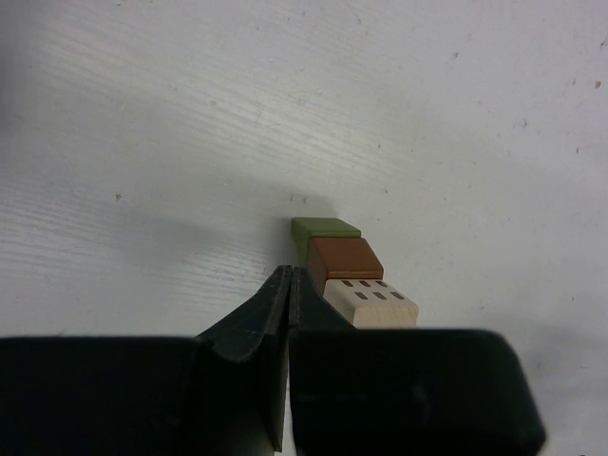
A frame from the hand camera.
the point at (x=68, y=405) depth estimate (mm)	30
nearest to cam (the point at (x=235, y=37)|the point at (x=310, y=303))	point at (x=310, y=303)
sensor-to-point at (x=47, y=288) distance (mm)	176
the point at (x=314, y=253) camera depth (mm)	180
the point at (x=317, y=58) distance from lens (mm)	194
